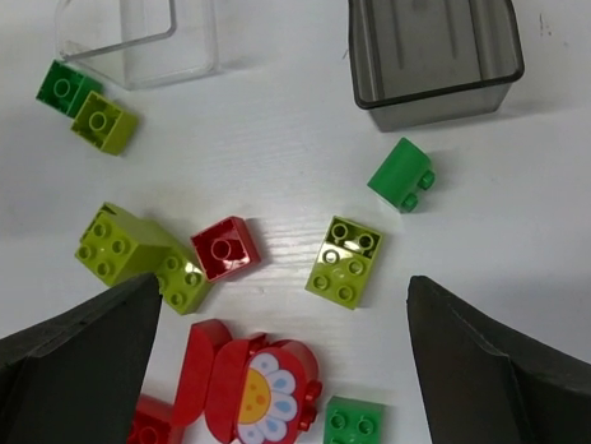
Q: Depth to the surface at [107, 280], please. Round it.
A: 29 cm
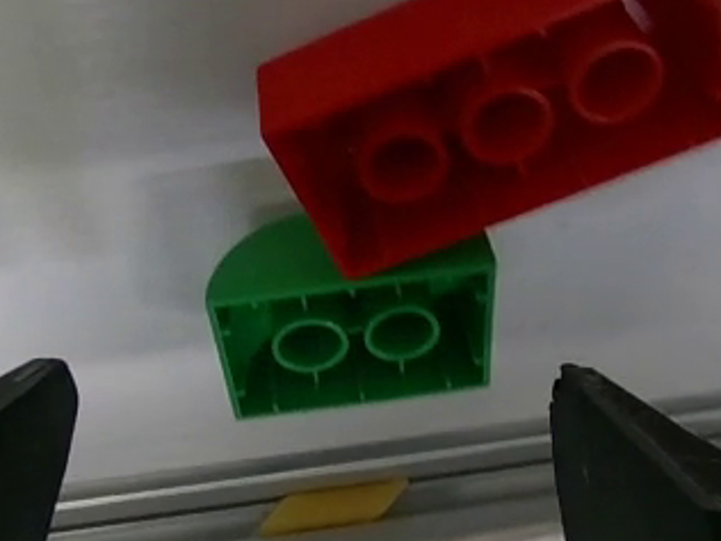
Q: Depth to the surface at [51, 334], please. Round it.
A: 18 cm
